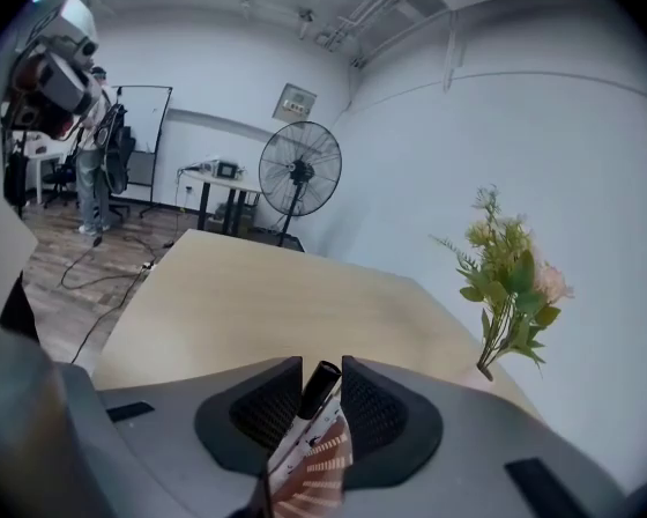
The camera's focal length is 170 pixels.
Question: Which is nearer to us in this shot, the surface at (292, 117) or the surface at (395, 311)?
Answer: The surface at (395, 311)

Question: Is the surface at (214, 217) nearer to the point the photo was taken from than the surface at (321, 161)?
Answer: No

Question: Quick one: depth of the surface at (342, 300), in cm? No need to be exact. Say it as you would aloud.
Answer: Forty-two centimetres

Question: Which one is deeper in the image, the surface at (381, 241) or the surface at (181, 184)?
Answer: The surface at (181, 184)

